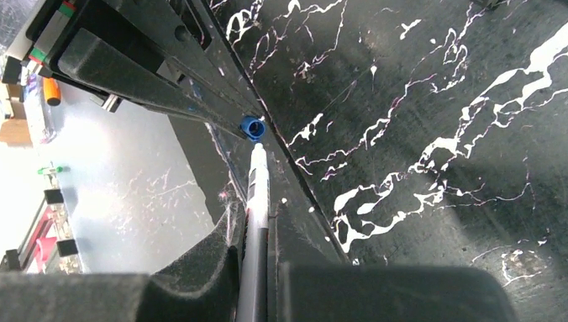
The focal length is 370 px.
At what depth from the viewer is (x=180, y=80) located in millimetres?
216

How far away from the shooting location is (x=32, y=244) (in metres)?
0.76

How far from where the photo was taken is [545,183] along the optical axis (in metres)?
0.20

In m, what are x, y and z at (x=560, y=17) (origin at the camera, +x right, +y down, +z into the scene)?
(0.144, -0.075, 0.191)

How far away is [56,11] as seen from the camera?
158 mm

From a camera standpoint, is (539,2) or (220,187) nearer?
(539,2)

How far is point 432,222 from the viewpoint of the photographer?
0.24 metres

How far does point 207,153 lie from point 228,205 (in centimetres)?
6.2

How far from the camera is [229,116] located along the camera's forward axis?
0.768 feet

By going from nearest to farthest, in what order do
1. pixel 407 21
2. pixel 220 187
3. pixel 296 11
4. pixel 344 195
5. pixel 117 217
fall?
pixel 407 21 < pixel 344 195 < pixel 296 11 < pixel 220 187 < pixel 117 217

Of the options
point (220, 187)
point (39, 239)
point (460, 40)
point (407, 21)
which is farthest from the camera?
point (39, 239)

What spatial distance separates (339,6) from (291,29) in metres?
0.05

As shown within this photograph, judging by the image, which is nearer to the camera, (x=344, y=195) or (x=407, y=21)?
(x=407, y=21)

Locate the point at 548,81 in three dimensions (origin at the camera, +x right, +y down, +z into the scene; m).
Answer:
(0.141, -0.042, 0.195)

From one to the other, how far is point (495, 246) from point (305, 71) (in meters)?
0.18

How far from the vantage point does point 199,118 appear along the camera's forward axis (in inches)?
8.94

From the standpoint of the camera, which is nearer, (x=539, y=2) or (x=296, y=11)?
(x=539, y=2)

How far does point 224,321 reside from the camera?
0.204ft

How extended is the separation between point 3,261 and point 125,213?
0.53m

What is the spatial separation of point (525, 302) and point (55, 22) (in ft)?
0.91

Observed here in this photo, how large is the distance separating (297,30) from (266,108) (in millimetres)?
71

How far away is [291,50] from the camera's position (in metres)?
0.31

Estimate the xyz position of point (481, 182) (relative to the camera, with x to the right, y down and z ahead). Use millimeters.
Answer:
(117, 13, 216)
